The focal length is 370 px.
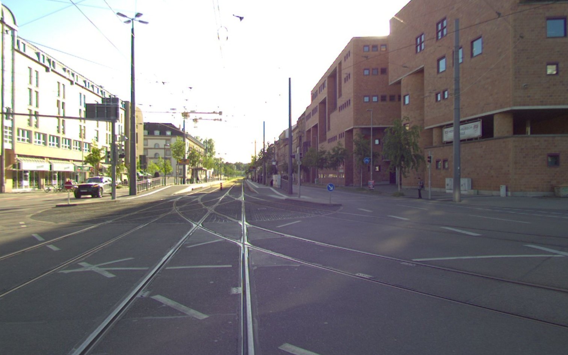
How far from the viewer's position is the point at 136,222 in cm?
1072

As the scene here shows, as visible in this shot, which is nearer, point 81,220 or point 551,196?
point 81,220

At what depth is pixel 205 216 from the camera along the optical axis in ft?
40.2

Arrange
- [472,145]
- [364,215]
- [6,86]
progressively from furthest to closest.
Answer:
[6,86] → [472,145] → [364,215]

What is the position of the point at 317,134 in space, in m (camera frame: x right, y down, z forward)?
(7.28, -8.92, 79.75)

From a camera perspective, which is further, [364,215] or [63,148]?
[63,148]

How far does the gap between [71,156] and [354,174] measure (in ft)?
152

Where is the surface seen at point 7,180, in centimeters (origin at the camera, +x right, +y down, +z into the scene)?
(-3443, 35, 4663)

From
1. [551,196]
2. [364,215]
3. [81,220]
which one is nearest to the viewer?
[81,220]

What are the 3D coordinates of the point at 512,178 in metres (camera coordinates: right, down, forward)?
(17.02, 0.07, 28.00)

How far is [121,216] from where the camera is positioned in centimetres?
1197

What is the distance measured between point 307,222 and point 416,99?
1440 inches

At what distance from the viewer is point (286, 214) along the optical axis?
41.1 feet

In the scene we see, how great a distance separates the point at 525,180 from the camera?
91.2 feet

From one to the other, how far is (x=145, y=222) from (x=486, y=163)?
1137 inches

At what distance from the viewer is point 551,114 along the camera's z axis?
31.0 metres

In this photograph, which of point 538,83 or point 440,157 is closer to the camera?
point 538,83

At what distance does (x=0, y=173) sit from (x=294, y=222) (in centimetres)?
4823

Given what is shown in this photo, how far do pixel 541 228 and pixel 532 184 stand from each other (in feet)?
71.7

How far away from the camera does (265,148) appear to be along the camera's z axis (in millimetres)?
47493

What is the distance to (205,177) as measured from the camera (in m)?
79.1

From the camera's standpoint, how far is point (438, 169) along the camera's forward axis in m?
37.5

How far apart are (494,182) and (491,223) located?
22.2m
